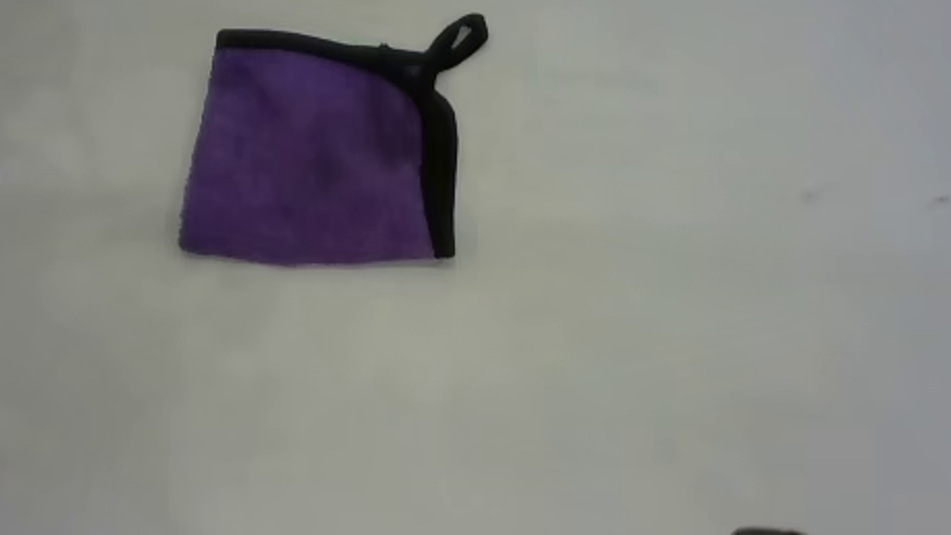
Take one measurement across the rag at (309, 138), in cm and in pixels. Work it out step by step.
True size ≈ 11.7 cm
Endpoints: (196, 138), (458, 138)
Apparent size = 458 - 196 = 262 px
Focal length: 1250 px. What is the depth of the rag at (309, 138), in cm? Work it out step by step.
Distance from the camera = focal length × true size / apparent size = 1250 × 11.7 / 262 = 55.8 cm
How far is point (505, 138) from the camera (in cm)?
57.7
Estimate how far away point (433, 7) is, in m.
0.618
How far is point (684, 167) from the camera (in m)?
0.570
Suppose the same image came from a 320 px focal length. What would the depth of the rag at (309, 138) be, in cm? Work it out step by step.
Distance from the camera = focal length × true size / apparent size = 320 × 11.7 / 262 = 14.3 cm
